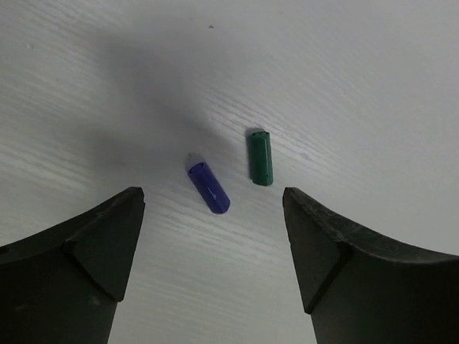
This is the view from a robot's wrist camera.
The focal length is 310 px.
Question: Fingertips to the blue cap: how far? Answer in centimetres. Leave out the unit.
Answer: 2.2

